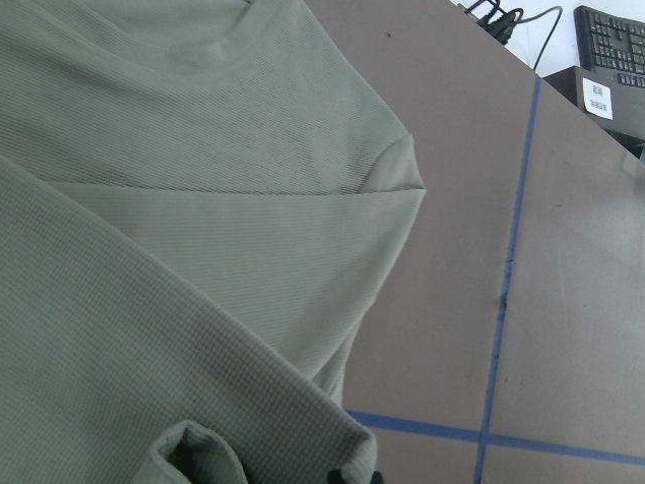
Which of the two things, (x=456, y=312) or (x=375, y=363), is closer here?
(x=375, y=363)

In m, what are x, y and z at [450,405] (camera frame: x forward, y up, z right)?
(0.427, -0.148, 0.116)

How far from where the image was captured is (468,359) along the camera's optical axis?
446 mm

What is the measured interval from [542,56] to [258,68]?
1.820 feet

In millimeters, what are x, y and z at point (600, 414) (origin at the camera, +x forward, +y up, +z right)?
(567, -208, 336)

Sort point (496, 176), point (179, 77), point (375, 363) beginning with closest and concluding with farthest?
point (179, 77) < point (375, 363) < point (496, 176)

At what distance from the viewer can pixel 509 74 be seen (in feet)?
1.698

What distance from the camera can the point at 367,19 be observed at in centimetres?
40.9

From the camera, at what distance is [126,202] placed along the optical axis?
11.23 inches

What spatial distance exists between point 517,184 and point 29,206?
456 millimetres

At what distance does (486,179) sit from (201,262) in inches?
12.23

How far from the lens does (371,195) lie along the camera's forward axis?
388 millimetres

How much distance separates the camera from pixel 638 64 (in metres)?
0.884

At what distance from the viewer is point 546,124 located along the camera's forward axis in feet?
1.807

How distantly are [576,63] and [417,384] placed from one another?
0.650 metres

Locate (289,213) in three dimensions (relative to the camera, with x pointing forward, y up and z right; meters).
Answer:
(0.349, 0.021, -0.024)

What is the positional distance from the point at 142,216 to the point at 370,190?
0.601ft

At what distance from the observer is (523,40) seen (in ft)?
2.263

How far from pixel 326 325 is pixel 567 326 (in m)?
0.347

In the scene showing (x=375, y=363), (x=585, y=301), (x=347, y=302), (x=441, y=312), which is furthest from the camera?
(x=585, y=301)

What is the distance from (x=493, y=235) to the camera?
0.481 metres

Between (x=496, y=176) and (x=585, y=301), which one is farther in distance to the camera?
(x=585, y=301)

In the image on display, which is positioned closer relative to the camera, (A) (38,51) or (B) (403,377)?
(A) (38,51)
